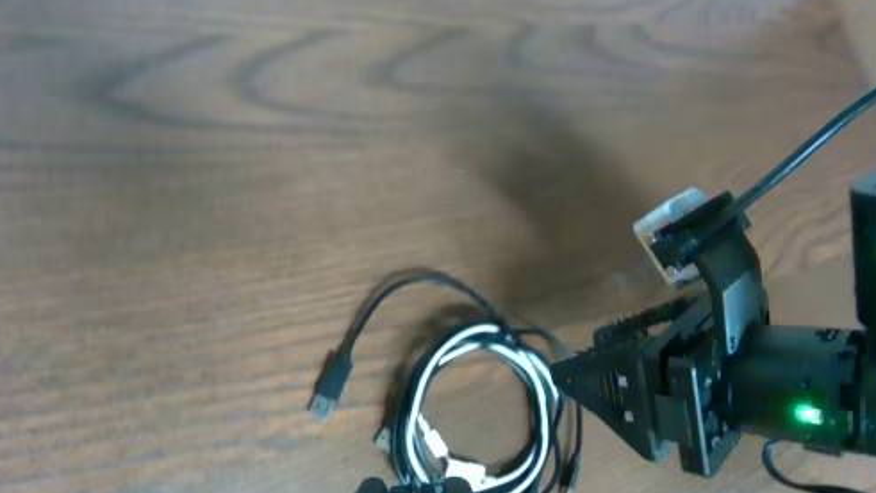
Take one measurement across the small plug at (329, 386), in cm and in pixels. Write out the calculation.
Physical span: about 4.5 cm
Edge pixels: (316, 417), (344, 352)
Span in the image = sqrt((344 - 316)^2 + (417 - 352)^2) = 71 px
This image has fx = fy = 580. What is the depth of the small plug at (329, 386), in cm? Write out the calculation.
Distance from the camera = focal length * physical span / span in the image = 580 * 4.5 / 71 = 36.8 cm
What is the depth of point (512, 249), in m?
0.455
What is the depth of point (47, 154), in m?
0.339
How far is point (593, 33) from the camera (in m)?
0.555
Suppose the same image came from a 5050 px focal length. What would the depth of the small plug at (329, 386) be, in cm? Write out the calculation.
Distance from the camera = focal length * physical span / span in the image = 5050 * 4.5 / 71 = 320.1 cm
